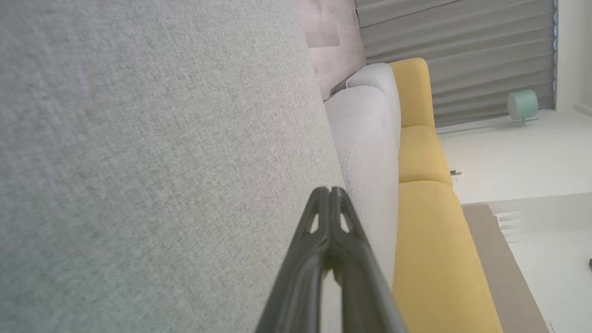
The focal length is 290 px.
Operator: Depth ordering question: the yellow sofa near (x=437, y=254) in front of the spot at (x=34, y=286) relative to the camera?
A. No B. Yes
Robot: A. No
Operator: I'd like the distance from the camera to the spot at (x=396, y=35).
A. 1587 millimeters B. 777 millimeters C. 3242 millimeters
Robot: C. 3242 millimeters
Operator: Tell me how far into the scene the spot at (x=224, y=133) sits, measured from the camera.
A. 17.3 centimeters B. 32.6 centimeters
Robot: A. 17.3 centimeters
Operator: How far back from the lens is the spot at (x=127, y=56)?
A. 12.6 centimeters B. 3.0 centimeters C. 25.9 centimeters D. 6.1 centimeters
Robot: A. 12.6 centimeters
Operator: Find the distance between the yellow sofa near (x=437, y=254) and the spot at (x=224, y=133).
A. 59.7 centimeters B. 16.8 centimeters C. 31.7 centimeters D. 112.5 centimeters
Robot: D. 112.5 centimeters
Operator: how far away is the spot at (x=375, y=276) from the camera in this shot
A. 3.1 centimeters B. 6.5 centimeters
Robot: B. 6.5 centimeters
